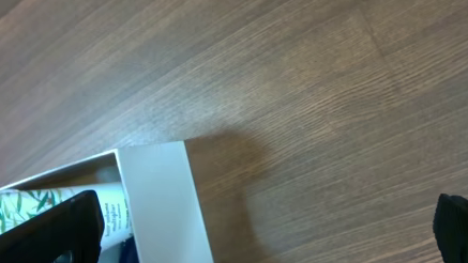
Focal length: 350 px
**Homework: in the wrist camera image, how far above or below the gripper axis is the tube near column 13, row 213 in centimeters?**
down: 10.3 cm

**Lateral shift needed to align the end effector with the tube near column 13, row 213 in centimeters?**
left: 17.6 cm

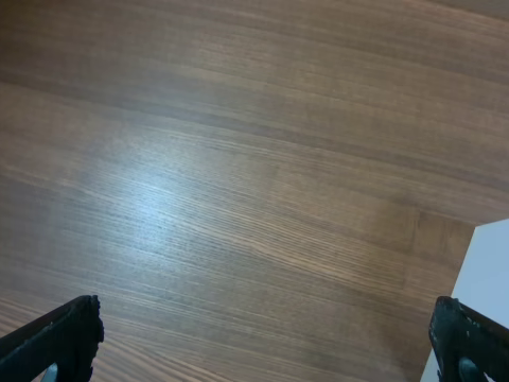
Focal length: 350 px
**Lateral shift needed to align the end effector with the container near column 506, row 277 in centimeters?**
right: 20.0 cm

